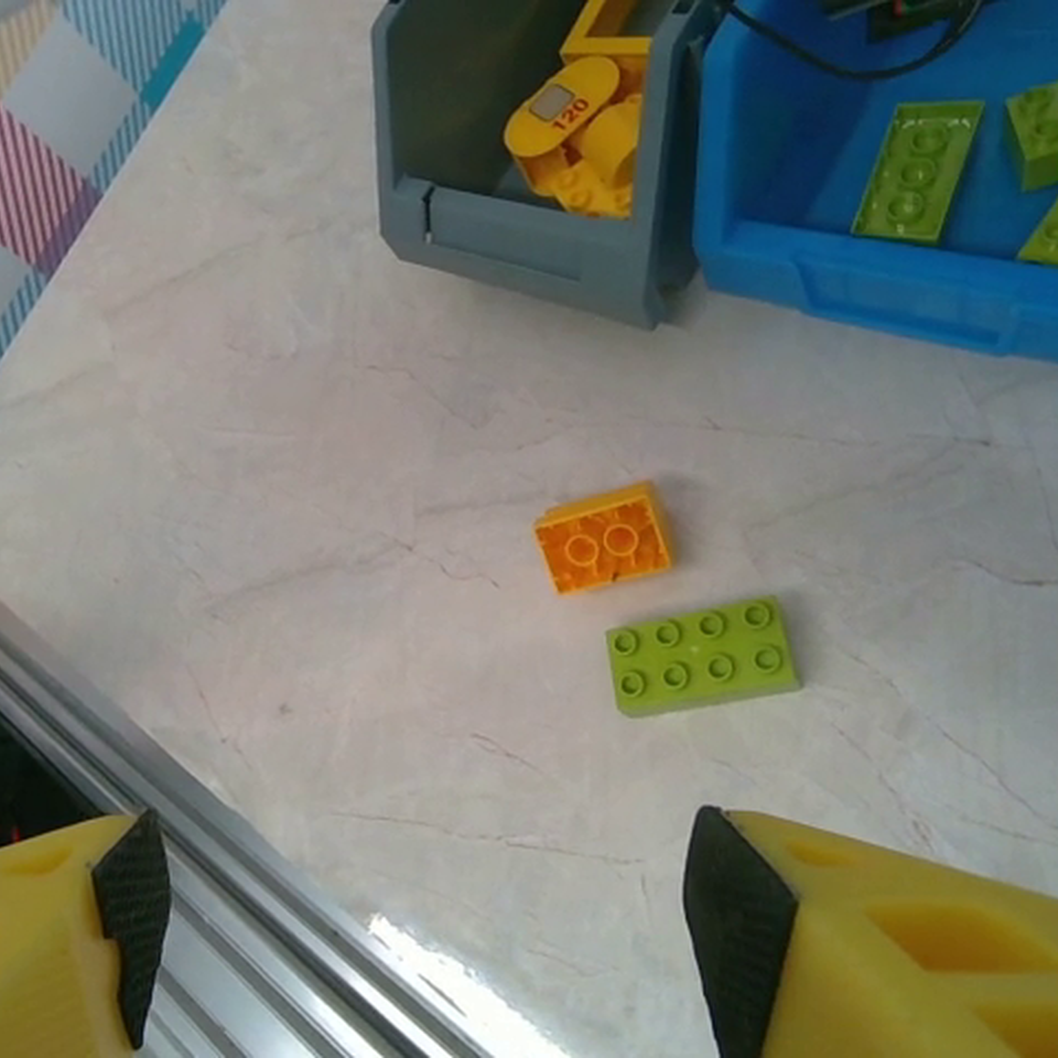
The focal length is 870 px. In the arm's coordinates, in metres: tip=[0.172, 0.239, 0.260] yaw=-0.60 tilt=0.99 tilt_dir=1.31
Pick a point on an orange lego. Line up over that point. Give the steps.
Orange lego: at (609, 538)
Going straight down, the gripper lands at: (756, 916)
Error right in the image ≈ -0.029 m
Error up in the image ≈ 0.138 m
Image right, in the arm's axes = (cos(yaw), sin(yaw)) = (cos(-0.60), sin(-0.60)) = (0.825, -0.565)
Image up, in the arm's axes = (-sin(yaw), cos(yaw)) = (0.565, 0.825)
Move = error right · image right + error up · image up = -0.029 · (0.825, -0.565) + 0.138 · (0.565, 0.825) = (0.054, 0.130) m
Goal = tip + move = (0.172, 0.239) + (0.054, 0.130) = (0.226, 0.369) m
Distance to move = √(0.054² + 0.130²) = 0.141 m
Already lined up (within 0.02 m)? 0.141 ≥ 0.02, so no
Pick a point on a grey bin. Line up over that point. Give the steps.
Grey bin: at (457, 65)
Going straight down, the gripper lands at: (756, 916)
Error right in the image ≈ -0.061 m
Error up in the image ≈ 0.376 m
Image right, in the arm's axes = (cos(yaw), sin(yaw)) = (cos(-0.60), sin(-0.60)) = (0.825, -0.565)
Image up, in the arm's axes = (-sin(yaw), cos(yaw)) = (0.565, 0.825)
Move = error right · image right + error up · image up = -0.061 · (0.825, -0.565) + 0.376 · (0.565, 0.825) = (0.162, 0.345) m
Goal = tip + move = (0.172, 0.239) + (0.162, 0.345) = (0.334, 0.584) m
Distance to move = √(0.162² + 0.345²) = 0.381 m
Already lined up (within 0.02 m)? 0.381 ≥ 0.02, so no
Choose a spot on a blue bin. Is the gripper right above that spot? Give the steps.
Blue bin: at (790, 133)
Going straight down, the gripper lands at: (756, 916)
Error right in the image ≈ 0.069 m
Error up in the image ≈ 0.274 m
Image right, in the arm's axes = (cos(yaw), sin(yaw)) = (cos(-0.60), sin(-0.60)) = (0.825, -0.565)
Image up, in the arm's axes = (-sin(yaw), cos(yaw)) = (0.565, 0.825)
Move = error right · image right + error up · image up = 0.069 · (0.825, -0.565) + 0.274 · (0.565, 0.825) = (0.212, 0.187) m
Goal = tip + move = (0.172, 0.239) + (0.212, 0.187) = (0.384, 0.426) m
Distance to move = √(0.212² + 0.187²) = 0.283 m
Lined up (within 0.02 m)? 0.283 ≥ 0.02, so no
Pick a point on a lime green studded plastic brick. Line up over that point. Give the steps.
Lime green studded plastic brick: at (708, 655)
Going straight down, the gripper lands at: (756, 916)
Error right in the image ≈ 0.001 m
Error up in the image ≈ 0.085 m
Image right, in the arm's axes = (cos(yaw), sin(yaw)) = (cos(-0.60), sin(-0.60)) = (0.825, -0.565)
Image up, in the arm's axes = (-sin(yaw), cos(yaw)) = (0.565, 0.825)
Move = error right · image right + error up · image up = 0.001 · (0.825, -0.565) + 0.085 · (0.565, 0.825) = (0.049, 0.070) m
Goal = tip + move = (0.172, 0.239) + (0.049, 0.070) = (0.221, 0.309) m
Distance to move = √(0.049² + 0.070²) = 0.085 m
Already lined up (within 0.02 m)? 0.085 ≥ 0.02, so no
